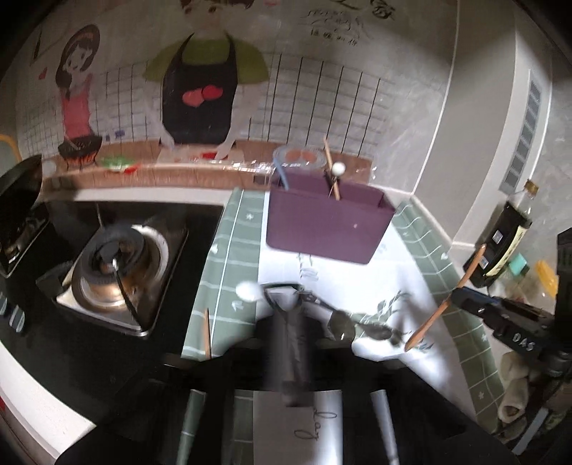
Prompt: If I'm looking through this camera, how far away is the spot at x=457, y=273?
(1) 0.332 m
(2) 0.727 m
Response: (1)

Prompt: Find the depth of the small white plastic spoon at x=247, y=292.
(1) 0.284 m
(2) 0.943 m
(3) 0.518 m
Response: (1)

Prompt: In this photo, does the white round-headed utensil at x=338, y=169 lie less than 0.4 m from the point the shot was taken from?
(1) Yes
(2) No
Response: (1)

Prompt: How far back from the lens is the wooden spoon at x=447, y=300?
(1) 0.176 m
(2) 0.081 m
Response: (1)

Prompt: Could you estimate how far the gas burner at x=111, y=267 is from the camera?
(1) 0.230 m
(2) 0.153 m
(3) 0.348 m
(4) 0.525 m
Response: (1)

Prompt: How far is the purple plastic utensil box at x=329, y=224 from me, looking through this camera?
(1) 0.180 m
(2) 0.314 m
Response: (2)

